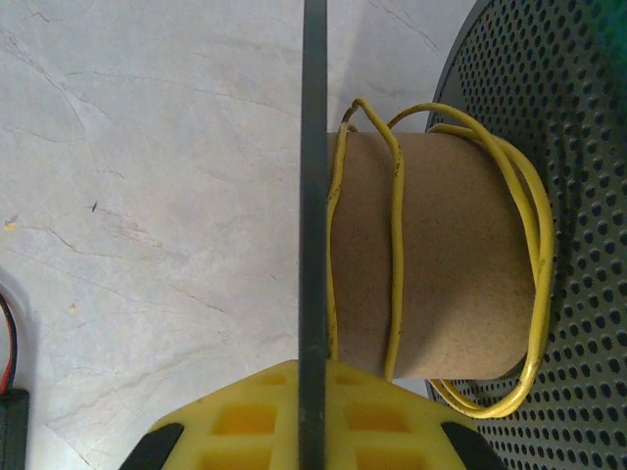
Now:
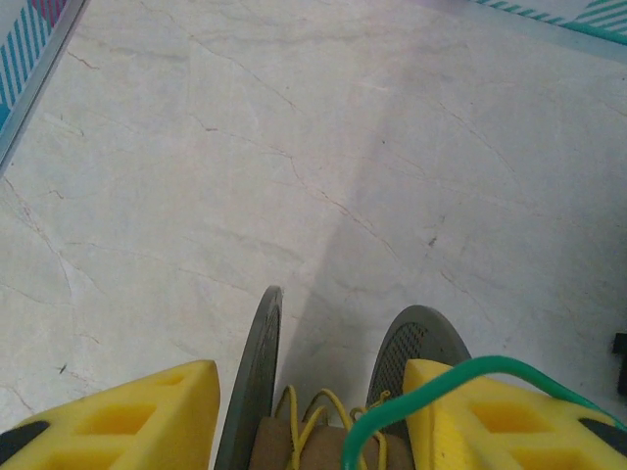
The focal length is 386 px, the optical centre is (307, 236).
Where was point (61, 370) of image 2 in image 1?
[94, 209]
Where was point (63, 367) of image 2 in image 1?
[94, 205]
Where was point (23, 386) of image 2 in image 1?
[59, 226]
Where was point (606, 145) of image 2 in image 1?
out of view
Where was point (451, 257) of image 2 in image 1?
hidden
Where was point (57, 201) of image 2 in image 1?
[43, 25]
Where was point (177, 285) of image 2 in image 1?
[196, 107]
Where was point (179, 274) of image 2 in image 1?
[196, 95]
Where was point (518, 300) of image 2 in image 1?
hidden
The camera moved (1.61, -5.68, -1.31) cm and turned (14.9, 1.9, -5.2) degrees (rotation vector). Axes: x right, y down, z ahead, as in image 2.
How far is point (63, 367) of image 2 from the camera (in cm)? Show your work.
Match in image 1: (94, 205)
Lens distortion: small
With the camera's turn undone = (94, 205) rotated by (-14.9, -1.9, 5.2) degrees = (75, 286)
Disparity in y = 286 - 367 = -81 px
Pixels from centre = 286 - 236 = 50 px
Depth = (focal length * move down - pixels from centre * move ahead) / disparity = (386 * (-5.68) - 50 * (-1.31)) / (-81) = (-2192.48 - (-65.5)) / (-81) = -2126.98 / (-81) = 26.3 cm
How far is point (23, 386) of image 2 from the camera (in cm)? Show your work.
Match in image 1: (59, 226)
Lens distortion: small
With the camera's turn undone = (59, 226) rotated by (-14.9, -1.9, 5.2) degrees = (33, 304)
Disparity in y = 304 - 386 = -82 px
Pixels from centre = 304 - 236 = 68 px
Depth = (focal length * move down - pixels from centre * move ahead) / disparity = (386 * (-5.68) - 68 * (-1.31)) / (-82) = (-2192.48 - (-89.08)) / (-82) = -2103.4 / (-82) = 25.7 cm
